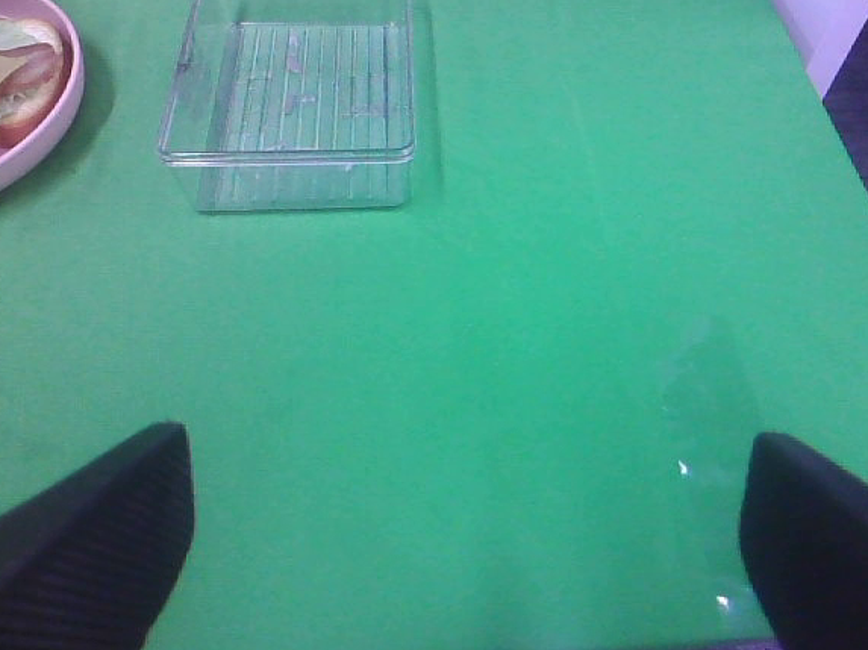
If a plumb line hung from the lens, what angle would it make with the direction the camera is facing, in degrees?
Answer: 32
